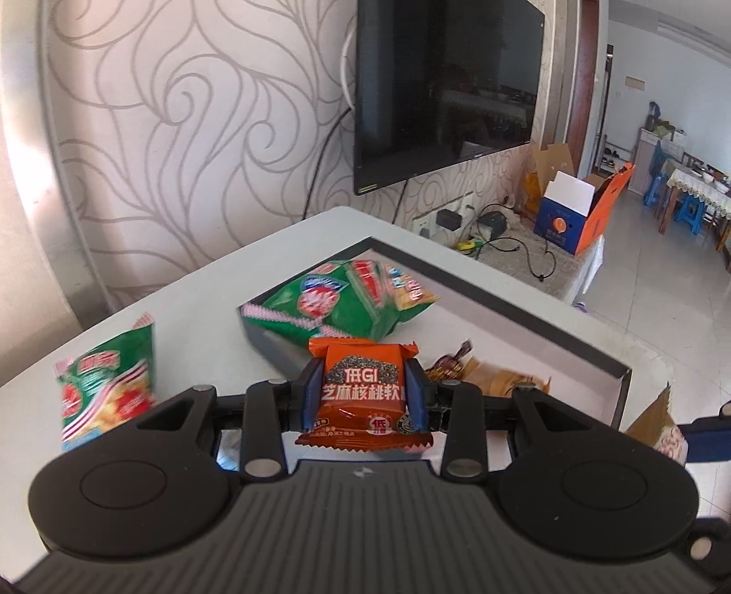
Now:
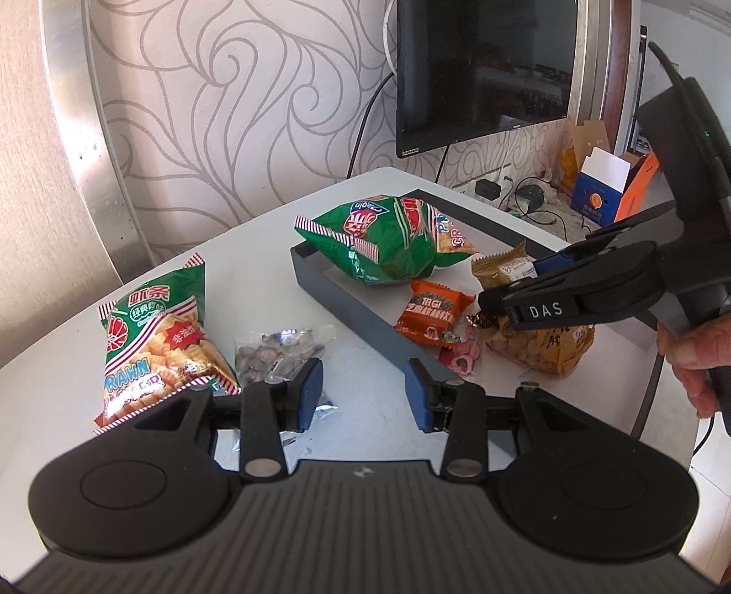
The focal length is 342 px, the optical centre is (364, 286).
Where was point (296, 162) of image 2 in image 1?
[251, 202]
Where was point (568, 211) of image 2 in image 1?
[531, 237]
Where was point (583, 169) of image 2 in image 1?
[546, 194]
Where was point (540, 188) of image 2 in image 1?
[502, 215]
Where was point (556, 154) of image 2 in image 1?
[519, 179]
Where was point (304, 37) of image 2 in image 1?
[261, 71]
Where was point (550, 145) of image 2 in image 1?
[513, 170]
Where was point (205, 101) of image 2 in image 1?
[159, 140]
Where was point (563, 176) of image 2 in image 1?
[526, 200]
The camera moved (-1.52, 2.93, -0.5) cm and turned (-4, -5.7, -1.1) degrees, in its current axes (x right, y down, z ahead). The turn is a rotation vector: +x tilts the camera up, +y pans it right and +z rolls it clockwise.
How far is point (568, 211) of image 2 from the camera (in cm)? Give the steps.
In image 1: (531, 237)
Lens distortion: too large to triangulate
Depth ≈ 115.2 cm
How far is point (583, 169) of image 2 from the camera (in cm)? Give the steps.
In image 1: (546, 194)
Lens distortion: too large to triangulate
Depth ≈ 108.1 cm
